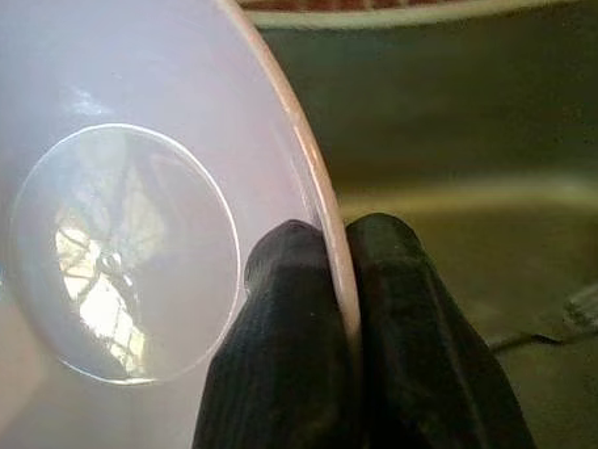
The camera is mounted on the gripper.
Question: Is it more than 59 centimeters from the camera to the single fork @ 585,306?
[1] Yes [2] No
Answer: 2

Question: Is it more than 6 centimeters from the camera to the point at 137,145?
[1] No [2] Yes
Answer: 2

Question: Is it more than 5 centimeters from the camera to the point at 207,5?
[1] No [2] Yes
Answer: 2

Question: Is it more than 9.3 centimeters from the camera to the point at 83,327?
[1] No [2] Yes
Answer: 2

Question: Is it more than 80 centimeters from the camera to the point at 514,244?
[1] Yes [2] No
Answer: 2

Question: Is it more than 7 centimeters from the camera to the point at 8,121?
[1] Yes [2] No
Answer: 1

